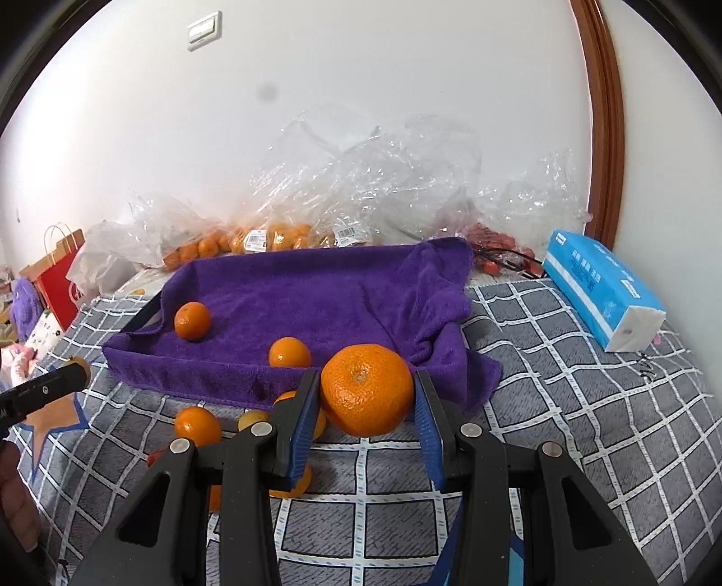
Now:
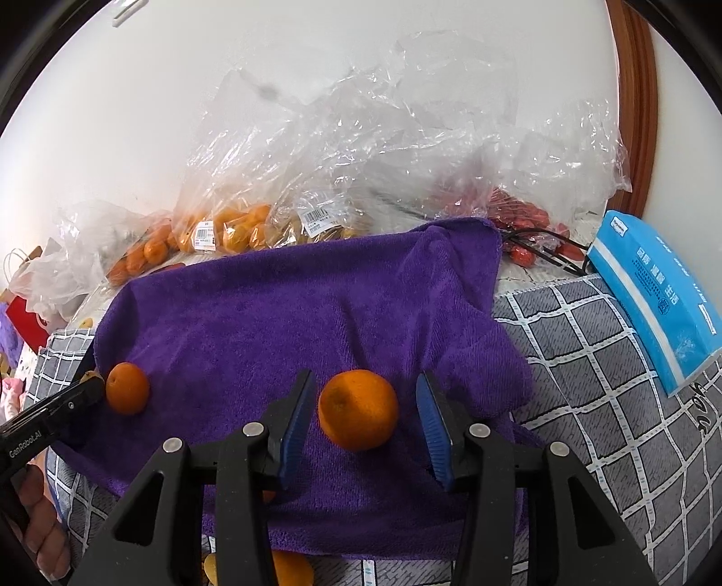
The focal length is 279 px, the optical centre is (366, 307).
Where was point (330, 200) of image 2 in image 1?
[357, 221]
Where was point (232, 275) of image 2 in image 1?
[283, 263]
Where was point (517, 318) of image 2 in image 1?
[479, 300]
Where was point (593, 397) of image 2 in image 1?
[534, 345]
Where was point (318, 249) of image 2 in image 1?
[347, 250]
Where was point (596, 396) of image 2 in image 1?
[536, 344]
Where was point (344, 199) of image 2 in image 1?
[367, 222]
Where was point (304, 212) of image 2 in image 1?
[338, 230]
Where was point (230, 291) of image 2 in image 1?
[279, 275]
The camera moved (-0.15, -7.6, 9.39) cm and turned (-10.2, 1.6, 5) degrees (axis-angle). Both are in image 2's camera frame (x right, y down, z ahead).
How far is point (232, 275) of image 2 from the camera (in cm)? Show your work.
Match in image 1: (283, 263)
Lens distortion: too large to triangulate
Depth ≈ 23.0 cm
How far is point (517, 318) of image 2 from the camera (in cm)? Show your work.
Match in image 1: (479, 300)
Lens distortion: too large to triangulate
Depth ≈ 18.5 cm
